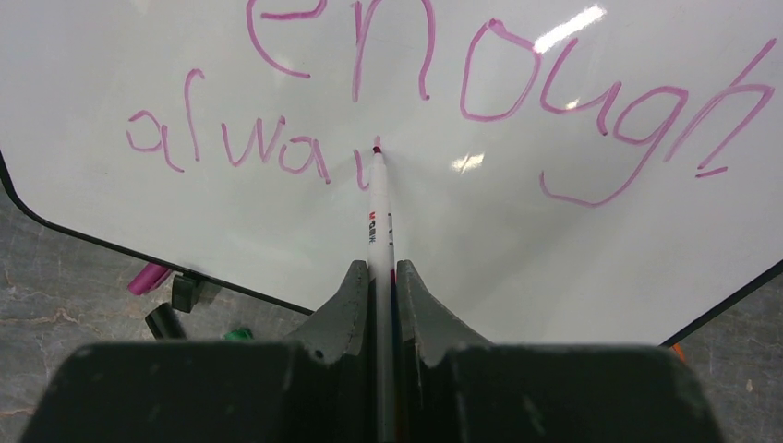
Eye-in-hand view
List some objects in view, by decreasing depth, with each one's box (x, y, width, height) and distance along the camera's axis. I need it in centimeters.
1. purple marker: [127, 263, 45, 33]; 27.7 cm
2. whiteboard: [0, 0, 783, 343]; 18.1 cm

